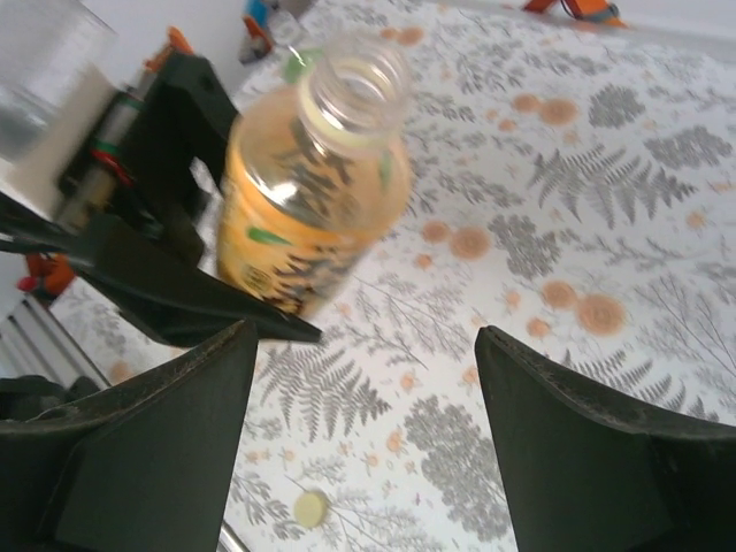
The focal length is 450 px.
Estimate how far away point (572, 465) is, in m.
0.079
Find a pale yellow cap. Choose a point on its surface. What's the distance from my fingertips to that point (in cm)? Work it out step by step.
Where the fingertips would meet: pixel (364, 332), depth ≈ 14.9 cm
Pale yellow cap: pixel (311, 506), depth ≈ 42.9 cm
Ahead = object depth − fingertip depth = 42.9 − 14.9 = 28.0 cm
Right of the fingertips ≈ -5.5 cm
Down from the fingertips ≈ 20.3 cm
Straight-line distance = √(ahead² + right² + down²) = √(28.0² + (-5.5)² + 20.3²) = 35.0 cm
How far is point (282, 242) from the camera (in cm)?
15.4
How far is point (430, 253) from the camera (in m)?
0.502
